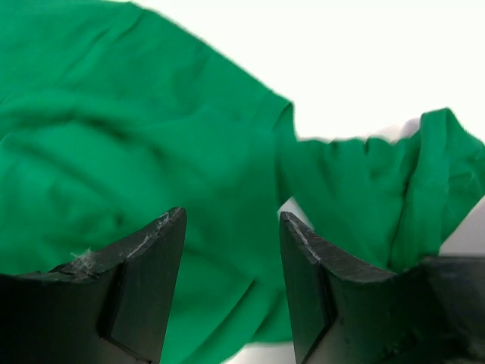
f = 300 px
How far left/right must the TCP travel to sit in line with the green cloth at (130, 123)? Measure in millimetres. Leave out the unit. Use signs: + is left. 69
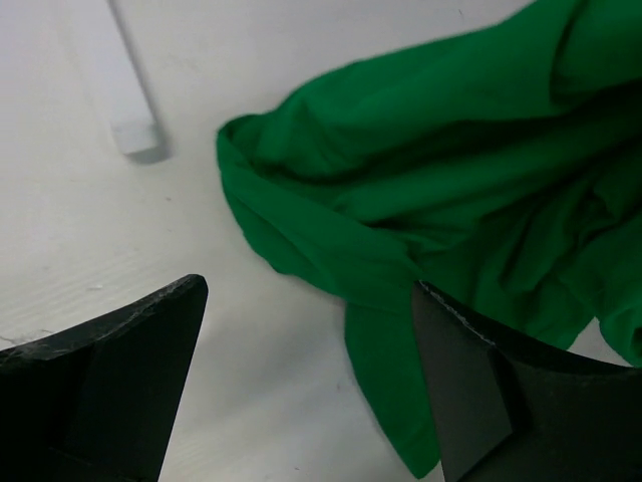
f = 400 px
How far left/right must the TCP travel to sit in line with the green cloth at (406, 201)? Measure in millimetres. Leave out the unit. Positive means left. -59
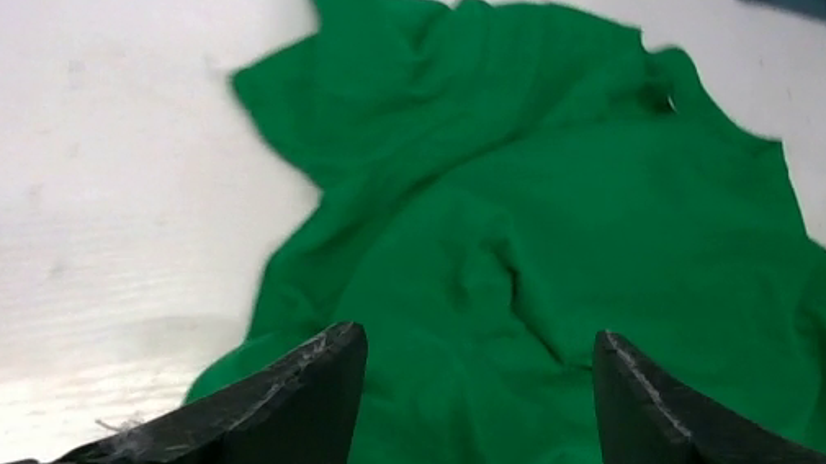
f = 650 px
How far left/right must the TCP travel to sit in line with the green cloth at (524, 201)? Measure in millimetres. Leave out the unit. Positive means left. -18
